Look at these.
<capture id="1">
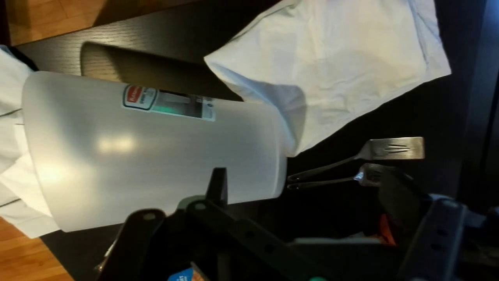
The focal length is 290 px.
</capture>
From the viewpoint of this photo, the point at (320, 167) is 0.619 meters away.
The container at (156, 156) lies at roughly 0.369 meters from the camera.
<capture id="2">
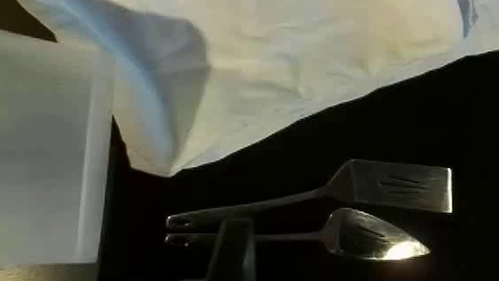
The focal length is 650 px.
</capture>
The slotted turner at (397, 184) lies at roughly 0.625 meters from the camera.
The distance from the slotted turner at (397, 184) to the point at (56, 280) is 0.355 meters.
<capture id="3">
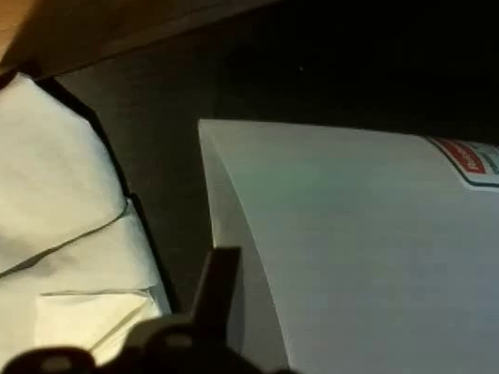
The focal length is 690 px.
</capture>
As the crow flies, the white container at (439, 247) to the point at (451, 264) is 0.009 meters.
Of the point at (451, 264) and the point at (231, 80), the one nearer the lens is the point at (451, 264).
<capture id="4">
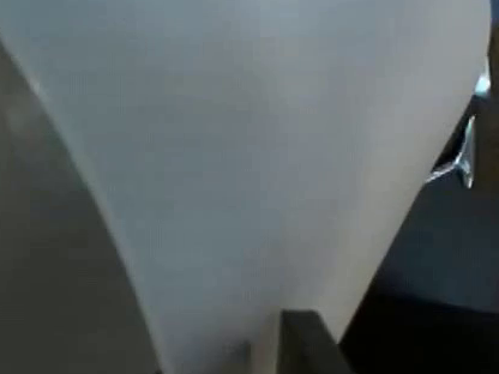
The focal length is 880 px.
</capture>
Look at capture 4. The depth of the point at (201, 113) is 0.146 meters.
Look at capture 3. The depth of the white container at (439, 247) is 0.285 meters.
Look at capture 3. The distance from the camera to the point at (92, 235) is 0.397 meters.
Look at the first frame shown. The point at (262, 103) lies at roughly 0.494 meters from the camera.
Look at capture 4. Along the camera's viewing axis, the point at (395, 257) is 0.652 meters out.
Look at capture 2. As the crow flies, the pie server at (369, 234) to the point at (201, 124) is 0.224 meters.
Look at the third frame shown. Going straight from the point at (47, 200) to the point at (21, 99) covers 0.057 meters.
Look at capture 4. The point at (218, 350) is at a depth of 0.146 meters.
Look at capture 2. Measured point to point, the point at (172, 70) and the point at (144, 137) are 0.065 meters apart.
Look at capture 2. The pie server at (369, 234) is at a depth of 0.668 meters.
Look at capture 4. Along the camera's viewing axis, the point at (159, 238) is 0.133 meters out.
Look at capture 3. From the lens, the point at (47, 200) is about 0.392 meters away.
